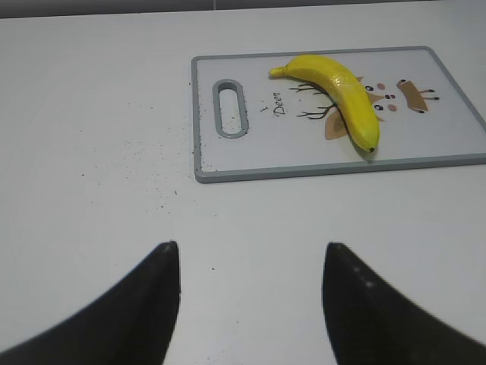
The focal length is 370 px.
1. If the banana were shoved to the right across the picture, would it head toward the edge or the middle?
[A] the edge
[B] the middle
[A] the edge
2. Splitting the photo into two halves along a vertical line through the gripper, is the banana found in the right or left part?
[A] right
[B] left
[A] right
